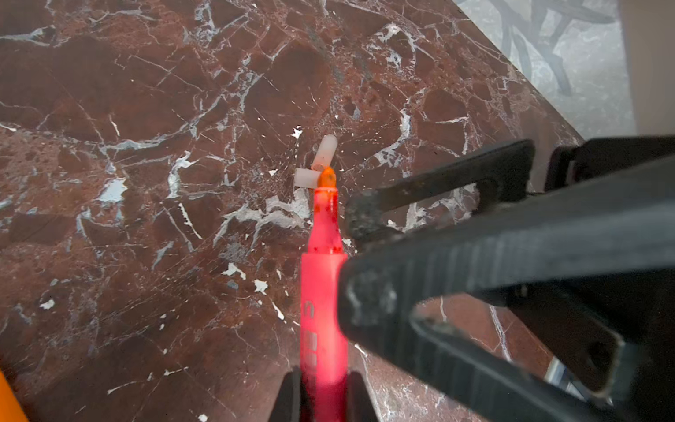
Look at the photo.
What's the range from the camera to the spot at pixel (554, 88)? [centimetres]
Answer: 53.8 centimeters
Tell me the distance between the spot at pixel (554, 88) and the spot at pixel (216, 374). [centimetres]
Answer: 64.6 centimeters
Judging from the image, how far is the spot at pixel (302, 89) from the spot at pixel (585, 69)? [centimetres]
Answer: 48.4 centimeters
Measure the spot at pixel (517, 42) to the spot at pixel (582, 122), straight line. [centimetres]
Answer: 17.2 centimeters
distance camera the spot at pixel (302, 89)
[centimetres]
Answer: 31.5 centimeters
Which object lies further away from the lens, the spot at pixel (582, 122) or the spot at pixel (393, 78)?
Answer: The spot at pixel (582, 122)
